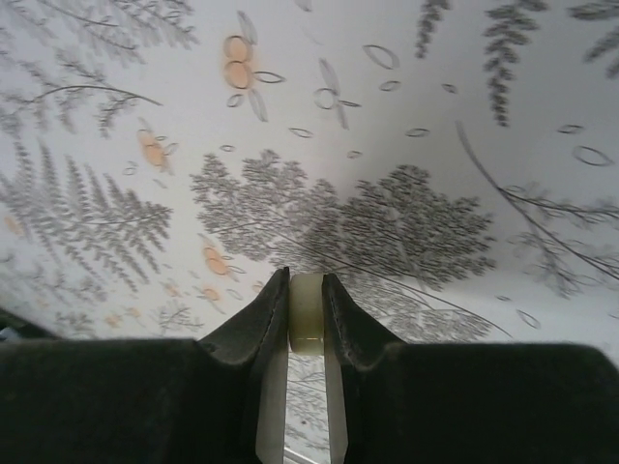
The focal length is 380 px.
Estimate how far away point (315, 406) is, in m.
0.223
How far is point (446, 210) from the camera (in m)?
0.120
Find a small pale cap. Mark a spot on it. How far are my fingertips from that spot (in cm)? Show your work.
Where the fingertips would meet: at (306, 279), depth: about 14.9 cm
Small pale cap: at (307, 314), depth: about 13.1 cm
Forward = object depth - fingertip depth = 13.1 - 14.9 = -1.8 cm
Right of the fingertips: about 0.0 cm
Down from the fingertips: about 1.0 cm
Straight-line distance = sqrt(forward^2 + right^2 + down^2) = sqrt((-1.8)^2 + 0.0^2 + 1.0^2) = 2.1 cm
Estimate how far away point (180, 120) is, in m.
0.147
